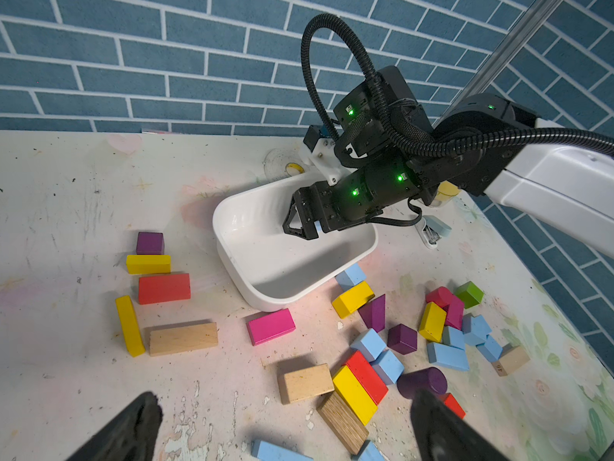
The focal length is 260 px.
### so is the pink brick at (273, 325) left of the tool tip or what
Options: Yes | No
Yes

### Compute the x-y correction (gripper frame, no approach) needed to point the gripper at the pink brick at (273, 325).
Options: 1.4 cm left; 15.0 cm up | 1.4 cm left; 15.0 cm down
1.4 cm left; 15.0 cm down

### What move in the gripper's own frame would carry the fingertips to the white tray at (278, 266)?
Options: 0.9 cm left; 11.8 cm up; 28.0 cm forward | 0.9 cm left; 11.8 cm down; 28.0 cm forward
0.9 cm left; 11.8 cm down; 28.0 cm forward

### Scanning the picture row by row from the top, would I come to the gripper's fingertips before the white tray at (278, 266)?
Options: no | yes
no

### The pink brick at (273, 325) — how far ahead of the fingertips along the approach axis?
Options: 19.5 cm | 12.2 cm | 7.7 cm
19.5 cm

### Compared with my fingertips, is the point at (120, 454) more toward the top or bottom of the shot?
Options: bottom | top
bottom

